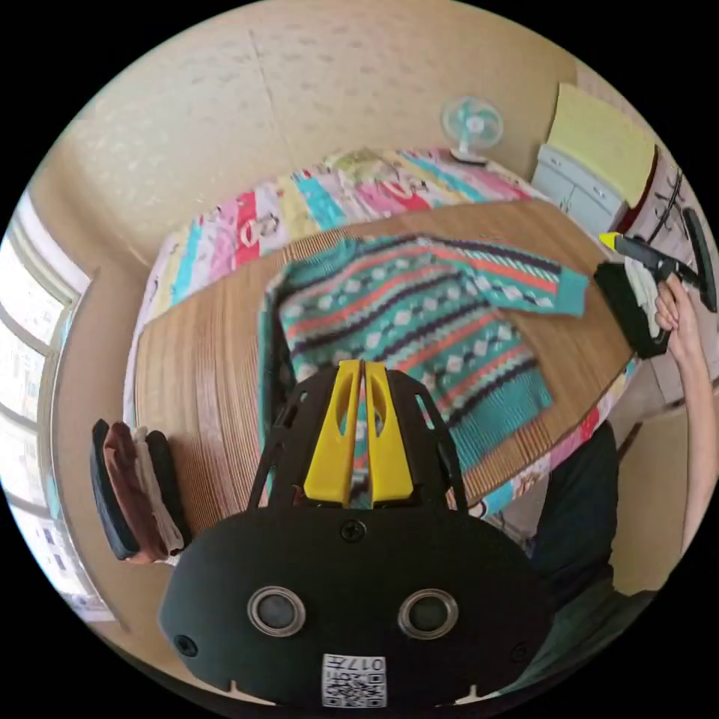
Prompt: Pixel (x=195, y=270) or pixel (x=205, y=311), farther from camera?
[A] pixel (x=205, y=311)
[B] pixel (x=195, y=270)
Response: [B] pixel (x=195, y=270)

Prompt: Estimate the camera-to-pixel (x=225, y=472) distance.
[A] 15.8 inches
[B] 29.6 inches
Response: [A] 15.8 inches

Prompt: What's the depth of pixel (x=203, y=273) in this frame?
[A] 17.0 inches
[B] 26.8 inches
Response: [B] 26.8 inches

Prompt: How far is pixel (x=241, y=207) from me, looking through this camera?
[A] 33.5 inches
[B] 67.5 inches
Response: [A] 33.5 inches

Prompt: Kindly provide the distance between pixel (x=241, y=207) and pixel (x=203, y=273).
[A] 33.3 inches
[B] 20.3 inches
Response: [B] 20.3 inches

